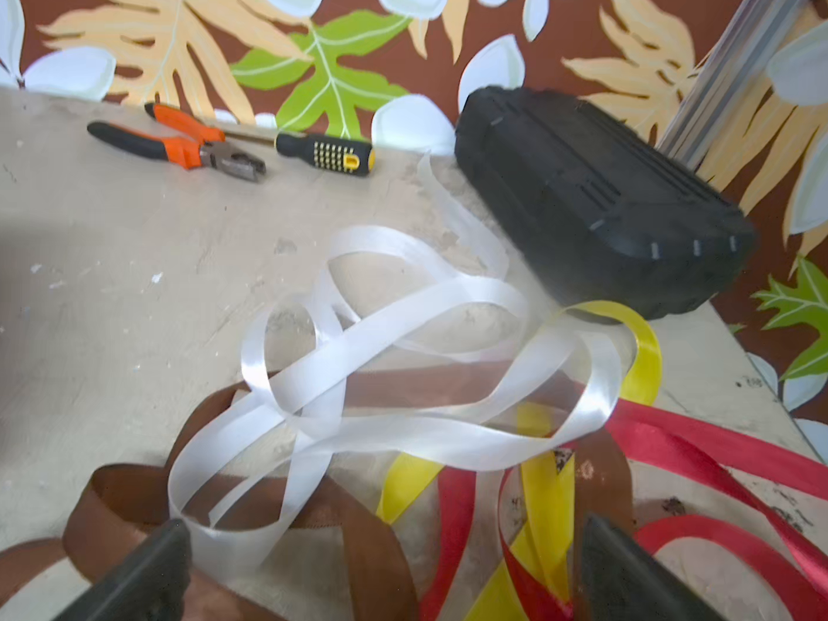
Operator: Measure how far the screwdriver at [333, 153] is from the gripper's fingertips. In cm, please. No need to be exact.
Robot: The screwdriver at [333, 153] is 32cm away.
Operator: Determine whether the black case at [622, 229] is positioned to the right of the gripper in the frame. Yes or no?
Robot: yes
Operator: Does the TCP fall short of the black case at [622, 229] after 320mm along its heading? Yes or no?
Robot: no
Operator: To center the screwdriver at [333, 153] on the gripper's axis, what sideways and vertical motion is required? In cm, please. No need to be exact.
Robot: It's 5cm left and 5cm up in the gripper's frame.
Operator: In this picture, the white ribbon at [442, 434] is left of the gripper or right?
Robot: My answer: right.
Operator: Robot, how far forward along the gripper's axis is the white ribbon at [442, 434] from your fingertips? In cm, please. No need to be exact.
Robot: Approx. 9cm.
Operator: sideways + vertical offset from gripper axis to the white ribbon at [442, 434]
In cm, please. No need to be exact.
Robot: The gripper should go 3cm right and 5cm down.
